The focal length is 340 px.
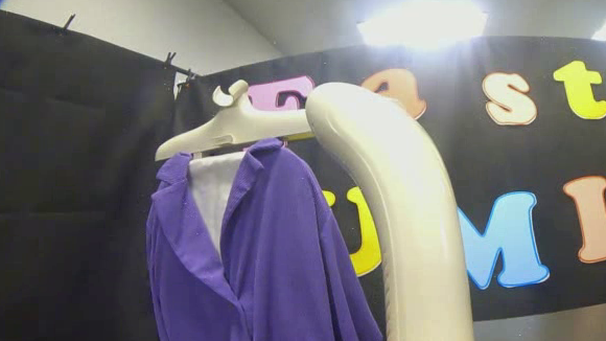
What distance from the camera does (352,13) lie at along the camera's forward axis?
267.9 cm

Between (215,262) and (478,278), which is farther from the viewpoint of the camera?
(478,278)

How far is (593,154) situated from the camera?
78.3cm

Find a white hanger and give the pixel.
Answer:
[230,127]

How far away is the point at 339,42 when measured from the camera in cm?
314.0

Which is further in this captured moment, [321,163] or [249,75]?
[249,75]

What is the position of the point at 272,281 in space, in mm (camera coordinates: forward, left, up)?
(473, 53, -178)

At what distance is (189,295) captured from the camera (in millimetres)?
497

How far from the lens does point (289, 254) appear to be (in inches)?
18.96

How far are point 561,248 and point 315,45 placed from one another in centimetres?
305.6

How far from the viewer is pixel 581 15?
199.4 cm

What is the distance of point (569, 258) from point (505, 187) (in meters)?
0.319

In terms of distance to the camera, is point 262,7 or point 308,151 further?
point 262,7

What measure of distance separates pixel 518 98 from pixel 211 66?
1.948m

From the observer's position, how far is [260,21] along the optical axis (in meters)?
2.825

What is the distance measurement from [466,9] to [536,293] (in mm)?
2694

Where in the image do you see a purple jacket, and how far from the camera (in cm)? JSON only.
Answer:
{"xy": [256, 289], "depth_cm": 46.4}

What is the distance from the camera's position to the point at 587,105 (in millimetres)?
838

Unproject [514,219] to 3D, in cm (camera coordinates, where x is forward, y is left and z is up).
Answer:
(82.6, -59.2, -15.4)
